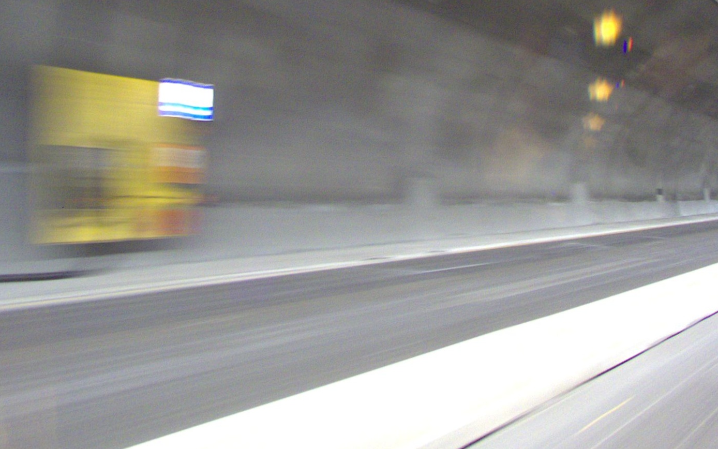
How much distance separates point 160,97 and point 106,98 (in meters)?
0.85

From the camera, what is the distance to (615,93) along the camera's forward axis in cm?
1968

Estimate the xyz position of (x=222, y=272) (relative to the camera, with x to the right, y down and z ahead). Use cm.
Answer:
(-229, 76, 859)

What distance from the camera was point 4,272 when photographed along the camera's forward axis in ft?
24.5

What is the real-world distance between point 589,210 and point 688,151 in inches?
508

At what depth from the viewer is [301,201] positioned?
1141cm

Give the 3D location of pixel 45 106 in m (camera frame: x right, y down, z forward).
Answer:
(-4.97, -1.80, 7.85)

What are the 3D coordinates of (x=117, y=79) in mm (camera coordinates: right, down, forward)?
(-3804, -2187, 7793)

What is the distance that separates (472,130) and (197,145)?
8.76m

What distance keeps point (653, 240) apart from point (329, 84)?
10.9m

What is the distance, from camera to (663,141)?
26.2 meters

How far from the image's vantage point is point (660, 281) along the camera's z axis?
8.82 meters

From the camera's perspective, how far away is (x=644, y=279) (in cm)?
883

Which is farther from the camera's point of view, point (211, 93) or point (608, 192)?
point (608, 192)

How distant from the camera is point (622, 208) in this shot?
928 inches

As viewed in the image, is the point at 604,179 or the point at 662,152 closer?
the point at 604,179

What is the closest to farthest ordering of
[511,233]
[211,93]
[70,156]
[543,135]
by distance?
[70,156] → [211,93] → [511,233] → [543,135]

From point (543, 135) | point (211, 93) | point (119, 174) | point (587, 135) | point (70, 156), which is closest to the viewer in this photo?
point (70, 156)

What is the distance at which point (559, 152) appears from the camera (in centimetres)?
1940

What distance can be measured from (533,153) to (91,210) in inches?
581

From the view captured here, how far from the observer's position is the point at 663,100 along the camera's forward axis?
22590mm

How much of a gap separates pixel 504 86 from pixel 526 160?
355cm
